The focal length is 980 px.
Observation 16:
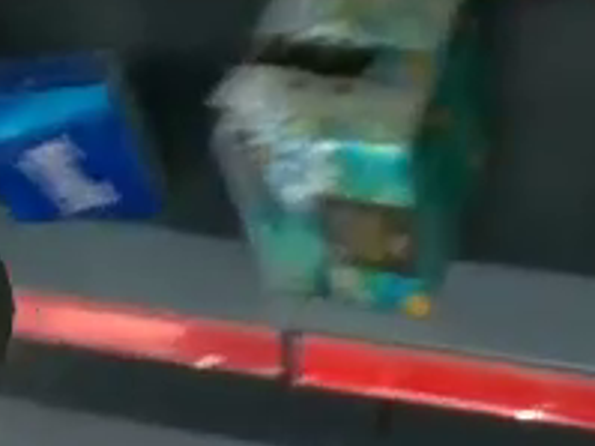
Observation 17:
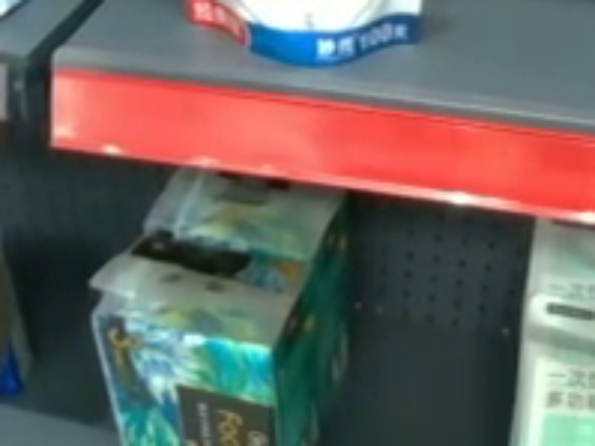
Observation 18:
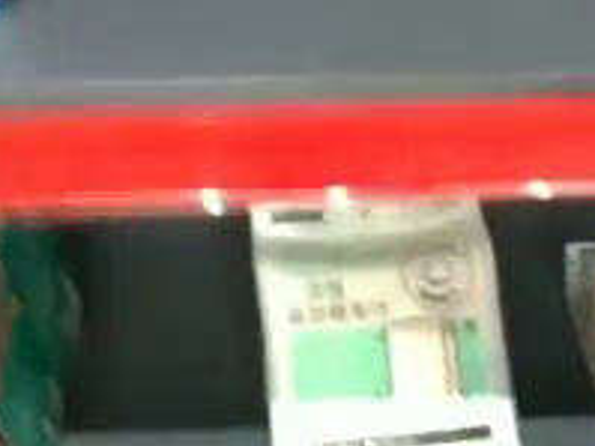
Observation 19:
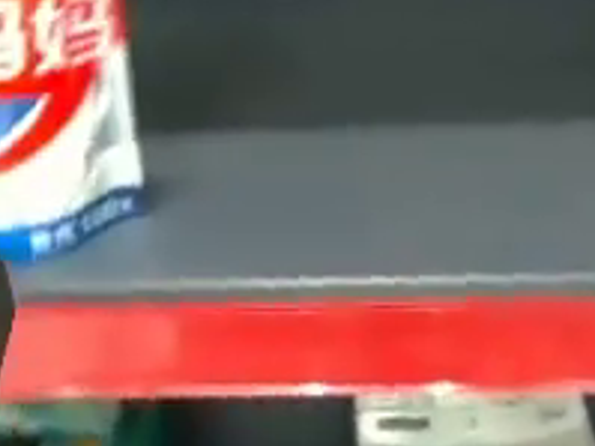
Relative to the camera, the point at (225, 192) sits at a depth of 0.471 m.
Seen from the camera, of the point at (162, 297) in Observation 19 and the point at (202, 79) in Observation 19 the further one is the point at (202, 79) in Observation 19.
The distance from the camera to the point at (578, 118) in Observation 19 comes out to 0.507 m.
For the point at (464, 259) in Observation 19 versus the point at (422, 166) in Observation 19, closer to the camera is the point at (464, 259) in Observation 19.
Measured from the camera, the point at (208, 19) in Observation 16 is 0.823 m away.
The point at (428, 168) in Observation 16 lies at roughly 0.684 m from the camera.
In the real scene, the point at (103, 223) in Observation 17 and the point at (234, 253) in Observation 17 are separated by 0.205 m, point to point.
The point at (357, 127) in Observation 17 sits 0.476 m from the camera.
